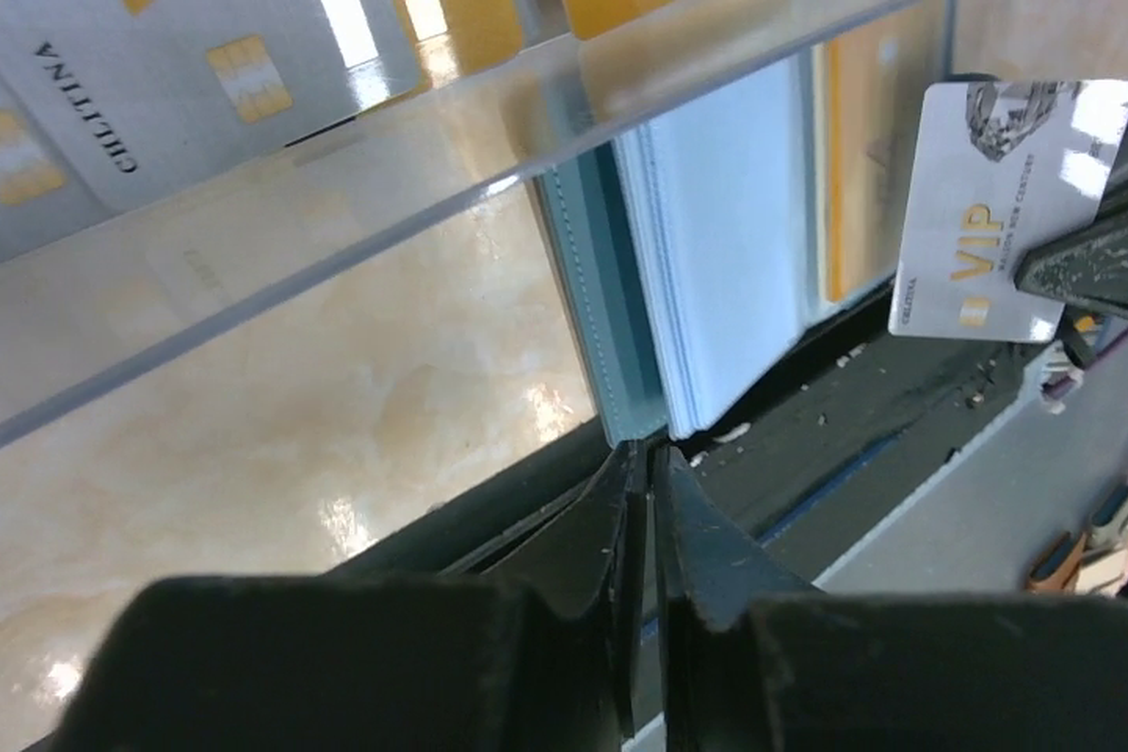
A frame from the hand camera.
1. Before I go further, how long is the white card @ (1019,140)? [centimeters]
The estimate for the length of the white card @ (1019,140) is 8.2 centimetres.
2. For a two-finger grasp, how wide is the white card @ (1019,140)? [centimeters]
The physical width of the white card @ (1019,140) comes out to 5.6 centimetres.
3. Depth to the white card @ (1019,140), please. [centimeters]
The white card @ (1019,140) lies at roughly 19.3 centimetres from the camera.
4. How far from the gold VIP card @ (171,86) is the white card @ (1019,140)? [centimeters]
distance from the white card @ (1019,140) to the gold VIP card @ (171,86) is roughly 20.3 centimetres
